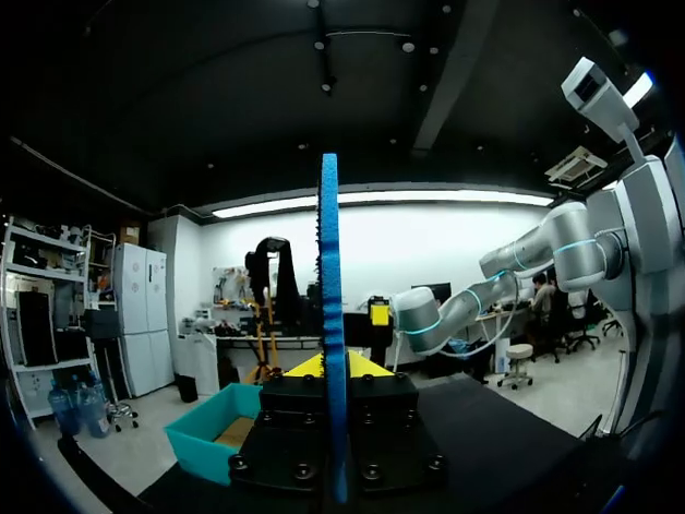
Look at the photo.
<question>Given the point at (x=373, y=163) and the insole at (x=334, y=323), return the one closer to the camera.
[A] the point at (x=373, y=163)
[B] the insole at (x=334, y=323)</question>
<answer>B</answer>
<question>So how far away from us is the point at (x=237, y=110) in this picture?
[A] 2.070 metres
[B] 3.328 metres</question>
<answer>A</answer>
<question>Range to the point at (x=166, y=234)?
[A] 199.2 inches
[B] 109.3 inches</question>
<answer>B</answer>
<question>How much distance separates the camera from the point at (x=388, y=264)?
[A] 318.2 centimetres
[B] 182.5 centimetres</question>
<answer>A</answer>
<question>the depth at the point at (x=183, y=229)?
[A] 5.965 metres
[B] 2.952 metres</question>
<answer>B</answer>
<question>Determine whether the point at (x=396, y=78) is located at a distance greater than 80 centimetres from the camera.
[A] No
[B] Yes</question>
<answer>B</answer>
